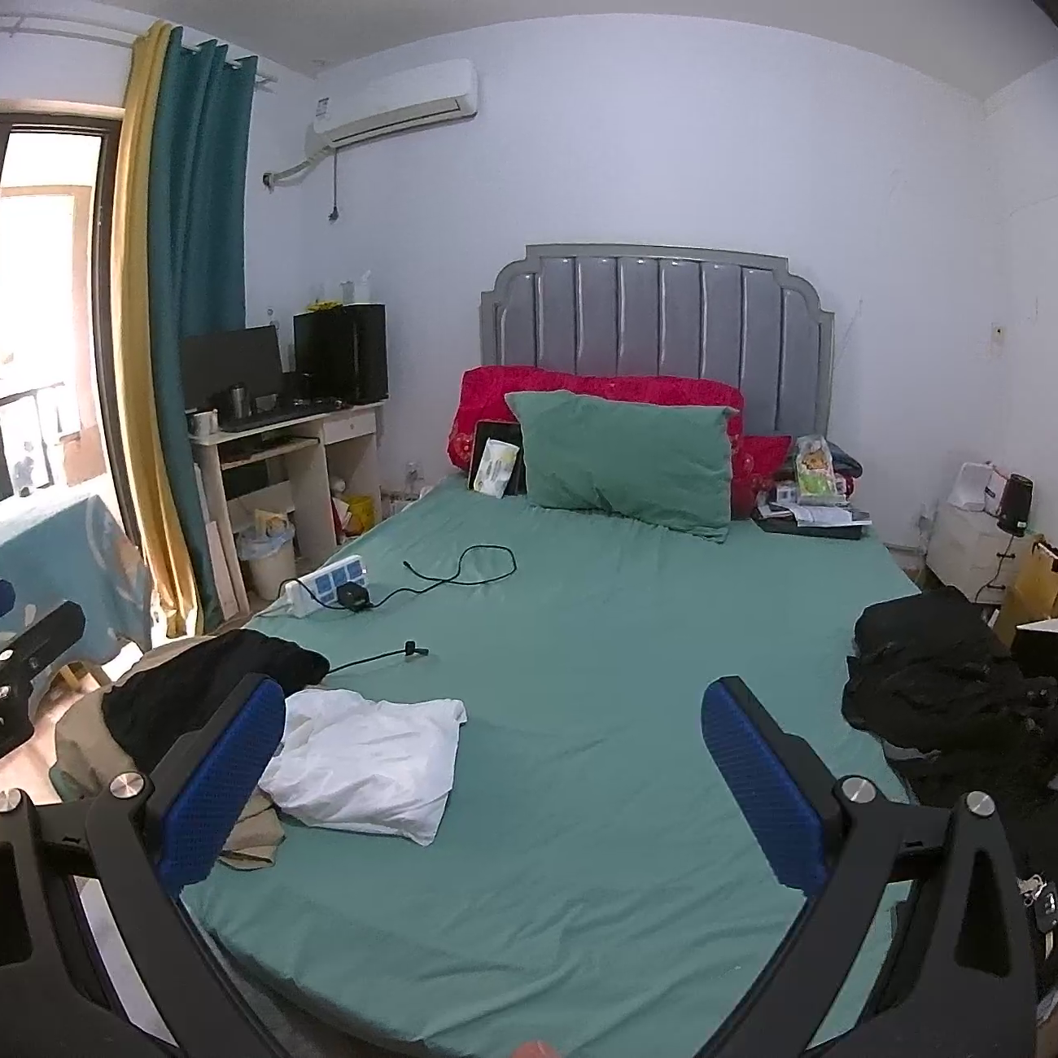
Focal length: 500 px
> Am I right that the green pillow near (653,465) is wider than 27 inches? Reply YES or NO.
NO
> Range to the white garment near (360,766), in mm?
534 millimetres
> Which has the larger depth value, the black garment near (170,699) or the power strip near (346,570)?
The power strip
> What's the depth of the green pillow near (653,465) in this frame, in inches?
52.0 inches
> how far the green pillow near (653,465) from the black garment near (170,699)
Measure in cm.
124.1 centimetres
